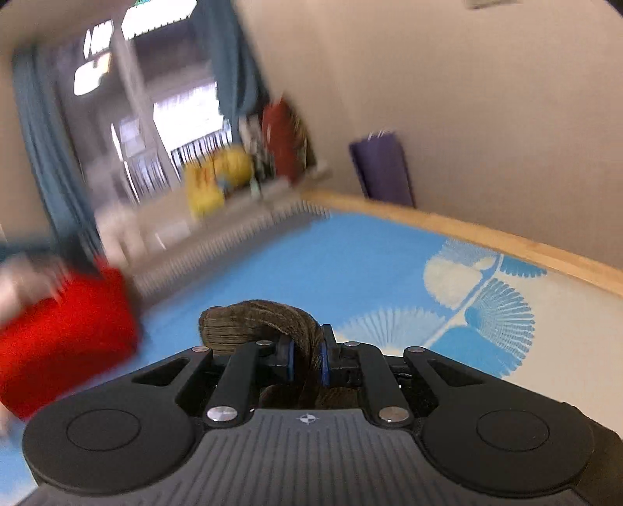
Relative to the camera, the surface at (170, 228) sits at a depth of 49 inches.
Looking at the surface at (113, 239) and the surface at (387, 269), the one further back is the surface at (113, 239).
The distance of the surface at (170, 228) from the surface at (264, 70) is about 36 inches.
